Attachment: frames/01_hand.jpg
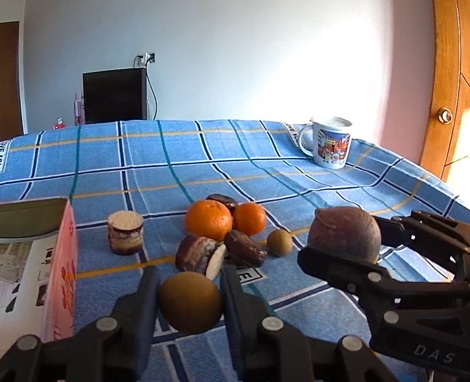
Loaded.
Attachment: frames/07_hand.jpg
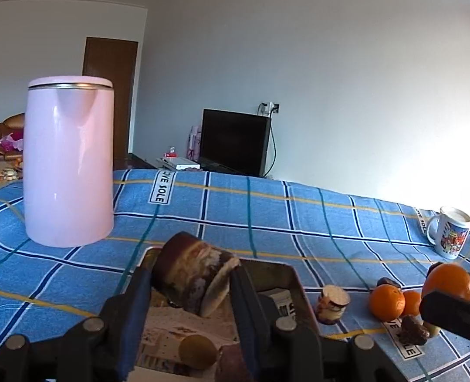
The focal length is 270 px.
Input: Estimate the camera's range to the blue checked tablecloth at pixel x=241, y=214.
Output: 45.6 cm
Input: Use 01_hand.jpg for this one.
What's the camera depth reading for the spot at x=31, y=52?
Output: 256.8 cm
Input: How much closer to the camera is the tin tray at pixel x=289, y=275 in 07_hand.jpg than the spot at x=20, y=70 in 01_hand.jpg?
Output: 259.8 cm
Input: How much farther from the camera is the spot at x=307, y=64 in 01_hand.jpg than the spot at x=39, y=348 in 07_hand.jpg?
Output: 112.1 cm
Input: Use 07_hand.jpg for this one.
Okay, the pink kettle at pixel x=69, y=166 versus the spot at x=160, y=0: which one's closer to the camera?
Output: the pink kettle at pixel x=69, y=166
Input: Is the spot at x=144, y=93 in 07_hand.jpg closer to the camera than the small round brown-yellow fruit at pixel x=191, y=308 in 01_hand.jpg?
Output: no
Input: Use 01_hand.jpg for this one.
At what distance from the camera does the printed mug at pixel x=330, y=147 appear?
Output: 52.1 cm
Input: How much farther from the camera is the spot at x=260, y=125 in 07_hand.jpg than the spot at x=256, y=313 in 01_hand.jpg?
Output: 163.7 cm
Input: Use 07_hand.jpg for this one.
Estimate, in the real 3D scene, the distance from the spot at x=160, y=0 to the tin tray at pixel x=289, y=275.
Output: 436.2 cm
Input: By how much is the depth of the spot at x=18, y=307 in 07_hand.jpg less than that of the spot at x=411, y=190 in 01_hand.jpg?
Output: 26.4 cm
